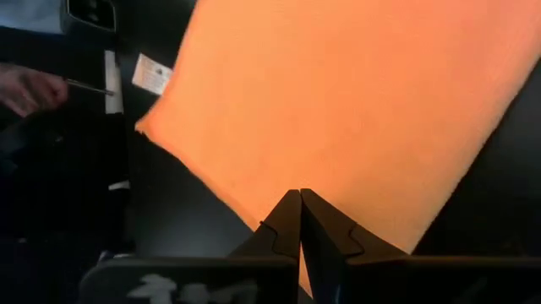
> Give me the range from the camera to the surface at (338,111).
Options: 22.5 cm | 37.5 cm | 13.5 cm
13.5 cm
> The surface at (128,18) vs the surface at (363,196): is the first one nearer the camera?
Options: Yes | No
No
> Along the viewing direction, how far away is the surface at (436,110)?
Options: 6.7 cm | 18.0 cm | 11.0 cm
11.0 cm
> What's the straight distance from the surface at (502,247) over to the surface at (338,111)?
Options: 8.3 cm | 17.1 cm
8.3 cm
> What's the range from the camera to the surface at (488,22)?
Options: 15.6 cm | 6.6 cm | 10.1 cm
10.1 cm
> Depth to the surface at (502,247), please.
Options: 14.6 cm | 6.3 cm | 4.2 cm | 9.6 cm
9.6 cm
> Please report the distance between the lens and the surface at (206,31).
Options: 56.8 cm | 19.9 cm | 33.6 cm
19.9 cm
